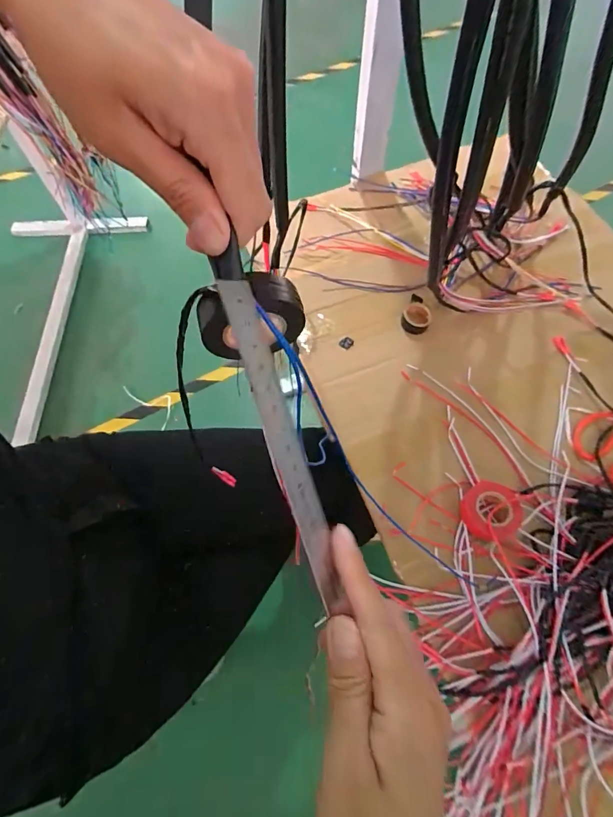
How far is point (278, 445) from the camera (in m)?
0.19
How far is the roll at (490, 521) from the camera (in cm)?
42.9
